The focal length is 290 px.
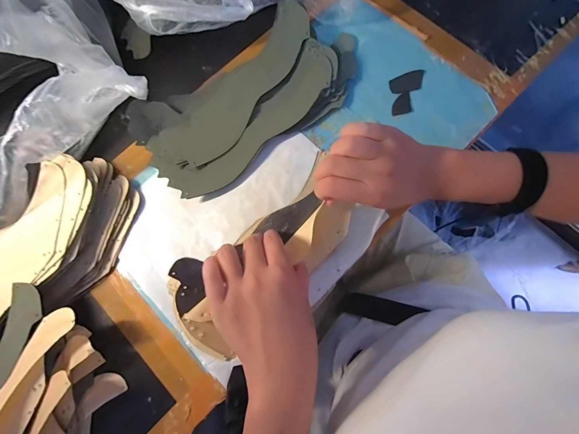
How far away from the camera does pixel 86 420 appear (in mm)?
321

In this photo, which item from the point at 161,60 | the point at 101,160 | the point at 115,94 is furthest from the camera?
the point at 161,60

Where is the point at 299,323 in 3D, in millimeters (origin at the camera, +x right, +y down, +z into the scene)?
(8, 87, 239)

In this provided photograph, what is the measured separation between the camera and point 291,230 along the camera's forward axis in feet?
1.066

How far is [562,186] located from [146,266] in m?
0.466

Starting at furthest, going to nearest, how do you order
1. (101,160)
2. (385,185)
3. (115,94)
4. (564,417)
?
(101,160)
(115,94)
(385,185)
(564,417)

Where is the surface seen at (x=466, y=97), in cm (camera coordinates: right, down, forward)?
(23.5, -15.9, 39.2)

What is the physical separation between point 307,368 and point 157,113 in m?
0.316

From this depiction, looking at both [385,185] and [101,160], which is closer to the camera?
[385,185]

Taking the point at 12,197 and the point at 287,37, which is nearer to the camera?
the point at 12,197

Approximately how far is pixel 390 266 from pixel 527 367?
0.855 feet

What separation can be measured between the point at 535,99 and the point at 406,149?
112.9cm

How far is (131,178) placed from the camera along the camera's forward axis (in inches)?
15.21

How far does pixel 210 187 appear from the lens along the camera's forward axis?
0.364 metres

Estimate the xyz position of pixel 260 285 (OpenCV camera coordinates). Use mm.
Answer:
(-23, 55, 237)

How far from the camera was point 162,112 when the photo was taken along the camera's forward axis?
34.8 cm

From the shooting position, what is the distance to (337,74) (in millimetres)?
391

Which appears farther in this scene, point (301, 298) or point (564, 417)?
point (301, 298)

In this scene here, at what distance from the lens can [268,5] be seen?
0.396 metres

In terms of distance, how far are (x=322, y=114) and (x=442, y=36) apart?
0.209 meters

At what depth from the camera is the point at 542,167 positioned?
0.278 metres

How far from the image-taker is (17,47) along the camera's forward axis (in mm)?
258

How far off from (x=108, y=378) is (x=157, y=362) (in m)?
0.057
